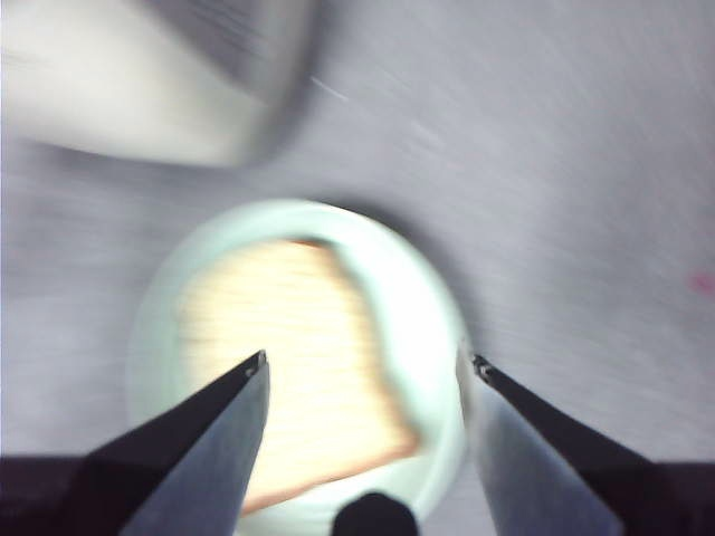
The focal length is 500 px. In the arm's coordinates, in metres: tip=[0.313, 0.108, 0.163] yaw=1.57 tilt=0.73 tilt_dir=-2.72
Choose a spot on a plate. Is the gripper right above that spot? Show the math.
Plate: pixel (436, 324)
Where the gripper would land: (461, 388)
Gap right in the image ≈ -0.009 m
Gap up in the image ≈ 0.033 m
Image right, in the arm's axes = (cos(yaw), sin(yaw)) = (cos(1.57), sin(1.57)) = (0.001, 1.000)
Image up, in the arm's axes = (-sin(yaw), cos(yaw)) = (-1.000, 0.001)
Move = gap right × image right + gap up × image up = -0.009 × (0.001, 1.000) + 0.033 × (-1.000, 0.001) = (-0.033, -0.009) m
Target = tip + move = (0.313, 0.108) + (-0.033, -0.009) = (0.280, 0.099) m
Length of the move = √((-0.033)² + (-0.009)²) = 0.034 m
Lined up (within 0.02 m)? 0.034 ≥ 0.02, so no
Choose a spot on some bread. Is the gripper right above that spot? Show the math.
Bread: pixel (289, 357)
Where the gripper would land: (461, 388)
Gap right in the image ≈ -0.094 m
Gap up in the image ≈ 0.016 m
Image right, in the arm's axes = (cos(yaw), sin(yaw)) = (cos(1.57), sin(1.57)) = (0.001, 1.000)
Image up, in the arm's axes = (-sin(yaw), cos(yaw)) = (-1.000, 0.001)
Move = gap right × image right + gap up × image up = -0.094 × (0.001, 1.000) + 0.016 × (-1.000, 0.001) = (-0.016, -0.094) m
Target = tip + move = (0.313, 0.108) + (-0.016, -0.094) = (0.297, 0.014) m
Length of the move = √((-0.016)² + (-0.094)²) = 0.095 m
Lined up (within 0.02 m)? 0.095 ≥ 0.02, so no
